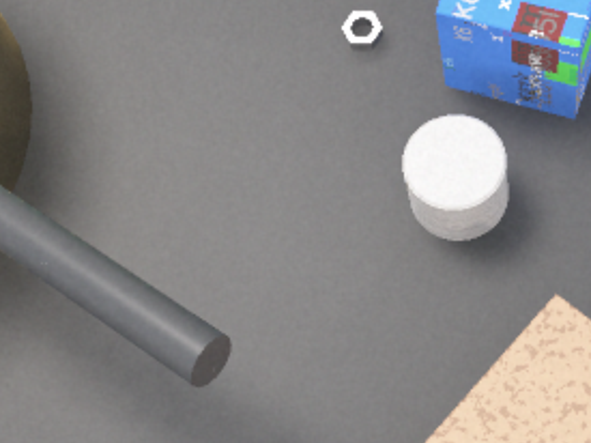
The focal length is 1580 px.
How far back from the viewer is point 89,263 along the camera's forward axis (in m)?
0.595

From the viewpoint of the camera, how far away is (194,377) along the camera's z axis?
0.571 meters

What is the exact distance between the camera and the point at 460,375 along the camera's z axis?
2.292ft

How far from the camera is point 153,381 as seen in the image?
0.716 m

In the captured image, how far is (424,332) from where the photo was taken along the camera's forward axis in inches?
27.82
